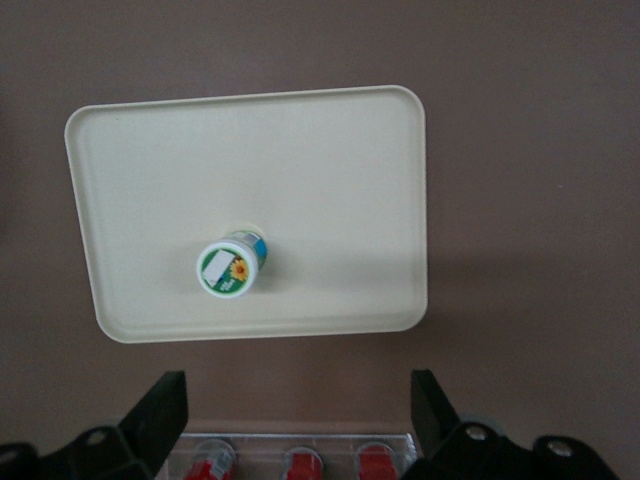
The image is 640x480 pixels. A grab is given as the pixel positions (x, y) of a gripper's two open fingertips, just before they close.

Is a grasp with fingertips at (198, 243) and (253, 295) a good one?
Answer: Yes

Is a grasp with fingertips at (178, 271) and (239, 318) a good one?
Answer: No

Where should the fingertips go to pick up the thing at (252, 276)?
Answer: [[205, 235], [261, 289]]

